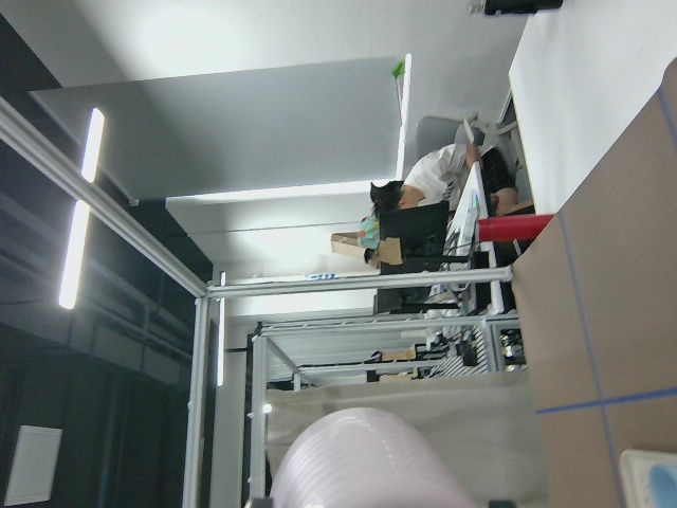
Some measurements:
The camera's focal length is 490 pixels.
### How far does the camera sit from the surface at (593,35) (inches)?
42.2 inches

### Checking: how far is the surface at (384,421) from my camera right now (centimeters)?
17.3 centimeters

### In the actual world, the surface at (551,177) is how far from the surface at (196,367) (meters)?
1.118 meters

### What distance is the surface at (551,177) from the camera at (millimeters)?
1350 millimeters

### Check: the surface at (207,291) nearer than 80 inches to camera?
yes

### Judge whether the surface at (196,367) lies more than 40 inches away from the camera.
yes

